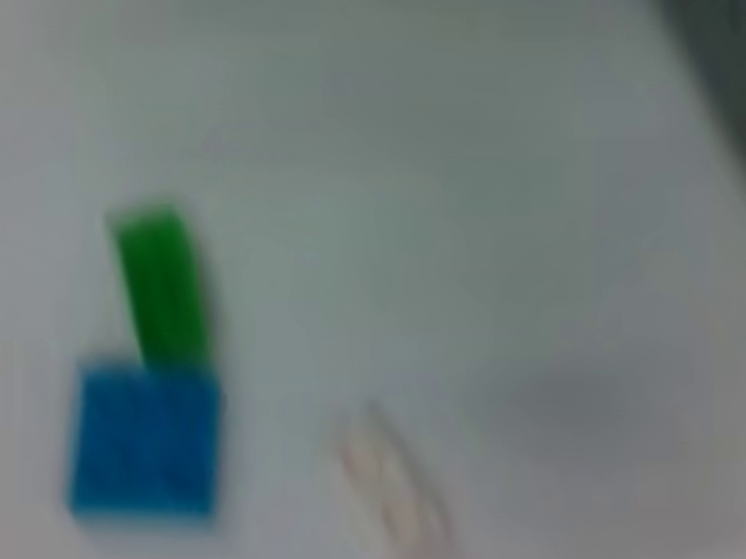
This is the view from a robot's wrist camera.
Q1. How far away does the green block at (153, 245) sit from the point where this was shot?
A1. Estimated at 10.1 in.

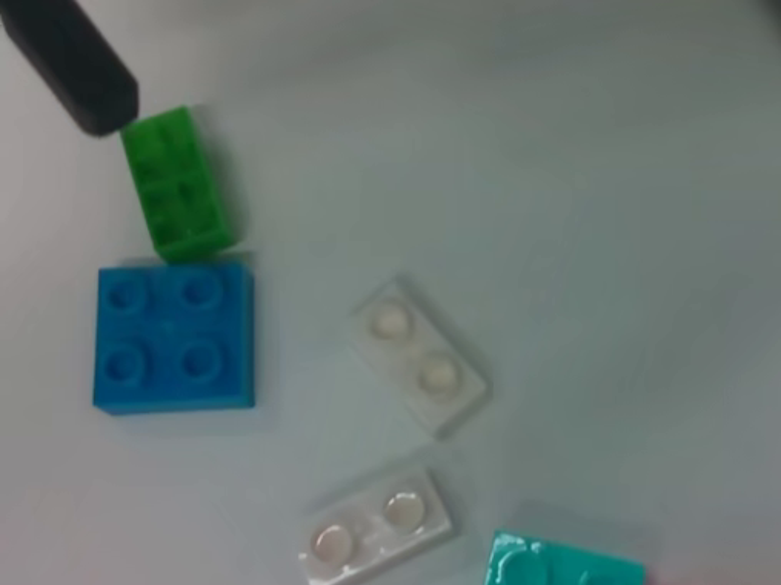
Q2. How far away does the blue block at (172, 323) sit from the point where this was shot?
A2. Estimated at 7.7 in.

